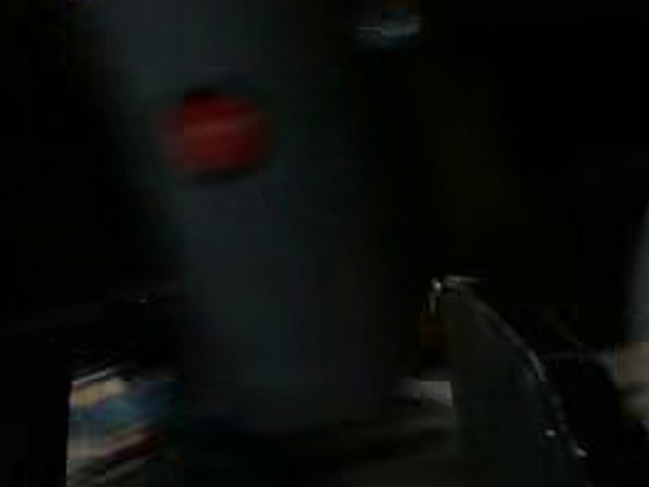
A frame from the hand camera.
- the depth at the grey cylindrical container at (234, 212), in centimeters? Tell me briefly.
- Somewhere near 45.6 cm.
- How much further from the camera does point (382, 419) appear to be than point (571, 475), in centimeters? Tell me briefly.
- Estimated 43.3 cm.
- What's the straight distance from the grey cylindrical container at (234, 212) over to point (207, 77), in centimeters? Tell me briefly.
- Around 6.3 cm.
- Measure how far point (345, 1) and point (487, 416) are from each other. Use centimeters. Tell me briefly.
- It comes to 40.5 cm.
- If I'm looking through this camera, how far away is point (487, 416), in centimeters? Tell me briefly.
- Around 9.6 cm.
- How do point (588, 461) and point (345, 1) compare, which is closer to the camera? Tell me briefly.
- Point (588, 461) is the nearer one.
